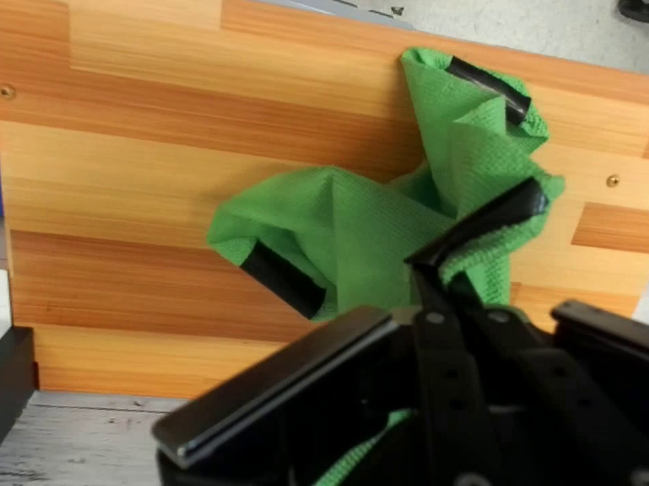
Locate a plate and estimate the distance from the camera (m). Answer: I can't see the plate here.
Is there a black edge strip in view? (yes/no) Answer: Yes.
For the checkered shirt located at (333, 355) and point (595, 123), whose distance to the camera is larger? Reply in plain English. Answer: No checkered shirt in view, so I can't say.
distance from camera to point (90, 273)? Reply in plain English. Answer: I'd estimate 0.307 meters.
